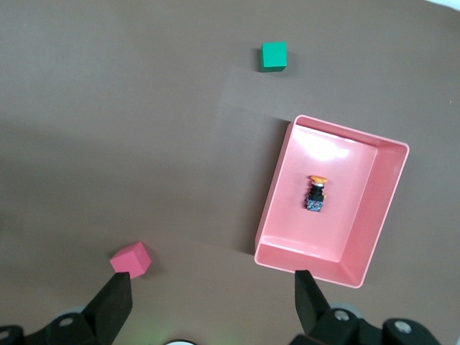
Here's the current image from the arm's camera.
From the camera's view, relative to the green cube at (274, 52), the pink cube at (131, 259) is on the left.
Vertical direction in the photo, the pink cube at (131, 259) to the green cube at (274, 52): up.
